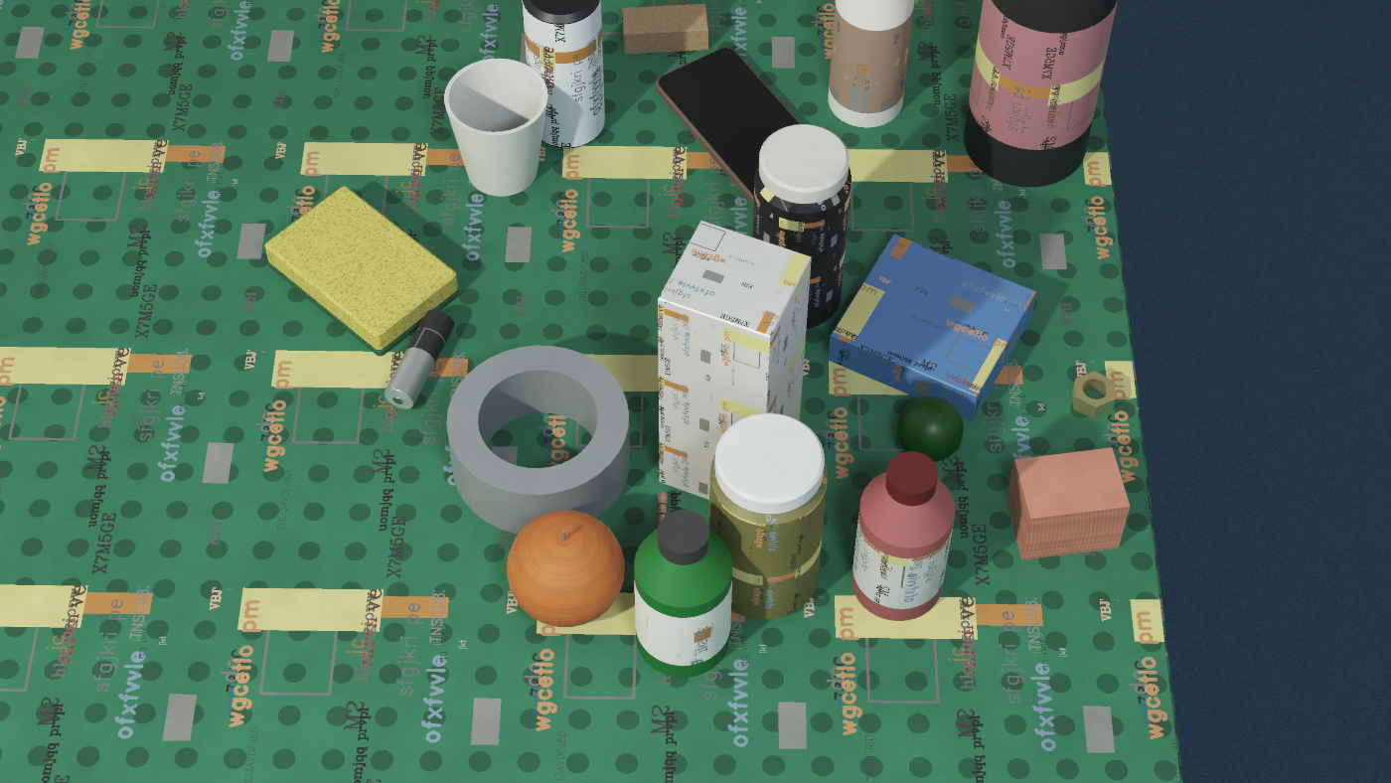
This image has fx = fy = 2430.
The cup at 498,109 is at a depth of 171 centimeters.
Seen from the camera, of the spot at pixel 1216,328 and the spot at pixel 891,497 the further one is the spot at pixel 1216,328.
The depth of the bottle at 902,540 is 144 centimeters.
